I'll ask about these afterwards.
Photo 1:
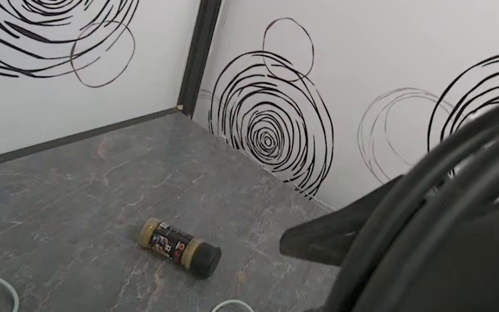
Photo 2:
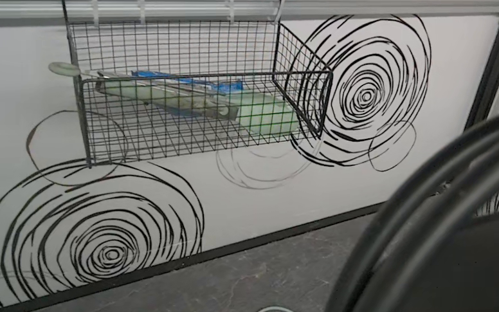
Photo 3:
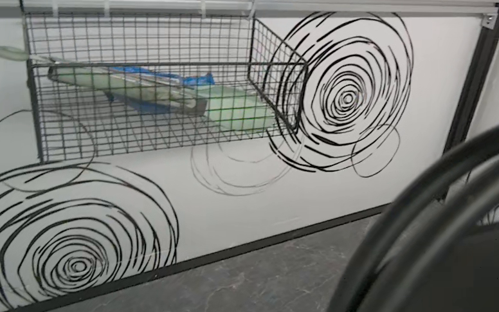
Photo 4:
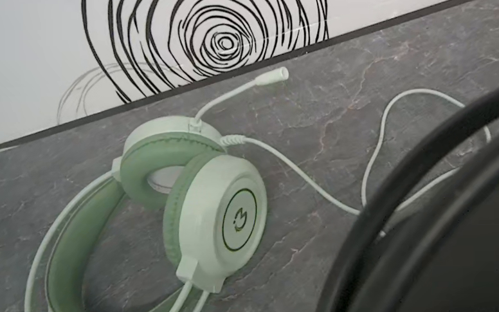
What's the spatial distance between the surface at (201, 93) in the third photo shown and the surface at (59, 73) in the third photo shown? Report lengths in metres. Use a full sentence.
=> The real-world distance between the surface at (201, 93) in the third photo shown and the surface at (59, 73) in the third photo shown is approximately 0.127 m.
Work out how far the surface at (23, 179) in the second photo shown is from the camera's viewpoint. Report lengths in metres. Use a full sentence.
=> Measured from the camera, the surface at (23, 179) in the second photo shown is 0.649 m away.
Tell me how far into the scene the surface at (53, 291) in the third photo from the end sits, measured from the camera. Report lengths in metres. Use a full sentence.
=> Measured from the camera, the surface at (53, 291) in the third photo from the end is 0.744 m away.
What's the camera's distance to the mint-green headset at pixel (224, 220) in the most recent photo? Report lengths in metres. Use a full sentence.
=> The depth at the mint-green headset at pixel (224, 220) in the most recent photo is 0.365 m.
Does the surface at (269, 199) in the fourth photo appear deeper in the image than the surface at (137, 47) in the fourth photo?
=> no
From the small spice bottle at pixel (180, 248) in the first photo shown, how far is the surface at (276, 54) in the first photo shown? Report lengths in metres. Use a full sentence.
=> Between the small spice bottle at pixel (180, 248) in the first photo shown and the surface at (276, 54) in the first photo shown, the distance is 0.429 m.
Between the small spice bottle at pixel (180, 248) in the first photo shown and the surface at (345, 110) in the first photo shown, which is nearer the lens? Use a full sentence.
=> Looking at the surface at (345, 110) in the first photo shown and the small spice bottle at pixel (180, 248) in the first photo shown, what sits nearer the lens is the small spice bottle at pixel (180, 248) in the first photo shown.
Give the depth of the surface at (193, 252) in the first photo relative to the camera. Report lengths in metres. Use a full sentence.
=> The camera is separated from the surface at (193, 252) in the first photo by 0.596 m.
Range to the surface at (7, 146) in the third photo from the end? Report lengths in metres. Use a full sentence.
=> The surface at (7, 146) in the third photo from the end sits 0.620 m from the camera.
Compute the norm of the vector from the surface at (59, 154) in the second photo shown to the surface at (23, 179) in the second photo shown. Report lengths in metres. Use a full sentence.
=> The actual distance between the surface at (59, 154) in the second photo shown and the surface at (23, 179) in the second photo shown is close to 0.054 m.
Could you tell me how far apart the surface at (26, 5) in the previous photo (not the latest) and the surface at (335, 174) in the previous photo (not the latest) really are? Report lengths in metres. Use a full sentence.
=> The distance separating the surface at (26, 5) in the previous photo (not the latest) and the surface at (335, 174) in the previous photo (not the latest) is roughly 0.561 m.
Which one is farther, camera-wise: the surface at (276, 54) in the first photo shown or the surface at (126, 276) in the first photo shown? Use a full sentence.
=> Comparing the surface at (276, 54) in the first photo shown with the surface at (126, 276) in the first photo shown, the object at greater depth is the surface at (276, 54) in the first photo shown.
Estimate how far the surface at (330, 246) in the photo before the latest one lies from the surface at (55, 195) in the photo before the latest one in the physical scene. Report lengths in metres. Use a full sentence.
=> The surface at (55, 195) in the photo before the latest one and the surface at (330, 246) in the photo before the latest one sit about 0.452 m from each other.
